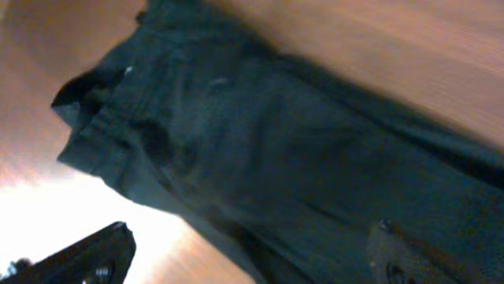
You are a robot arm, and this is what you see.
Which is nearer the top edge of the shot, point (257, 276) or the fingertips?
the fingertips
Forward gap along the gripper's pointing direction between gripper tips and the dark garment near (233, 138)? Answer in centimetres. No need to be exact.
about 19 cm
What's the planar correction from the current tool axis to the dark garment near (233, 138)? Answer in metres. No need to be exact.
left by 0.02 m; down by 0.05 m
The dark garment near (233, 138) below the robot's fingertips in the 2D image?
no
